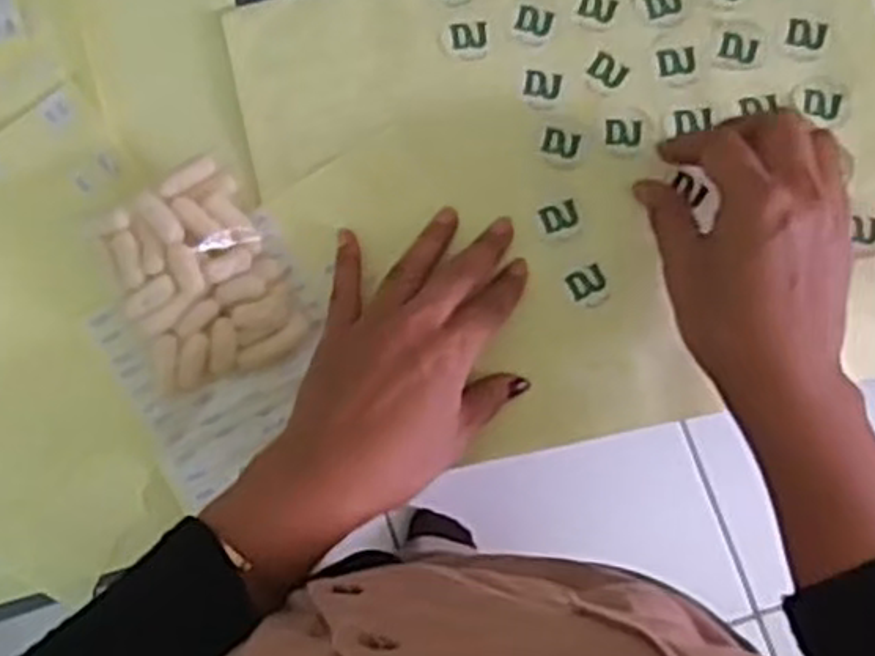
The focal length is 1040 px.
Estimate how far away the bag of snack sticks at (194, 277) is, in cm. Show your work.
Edges: (165, 177), (258, 372)
Actual size ≈ 10.8 cm
Apparent size = sqrt((258 - 165)^2 + (372 - 177)^2) = 216 px
Depth = focal length * actual size / apparent size = 1040 * 10.8 / 216 = 52.0 cm
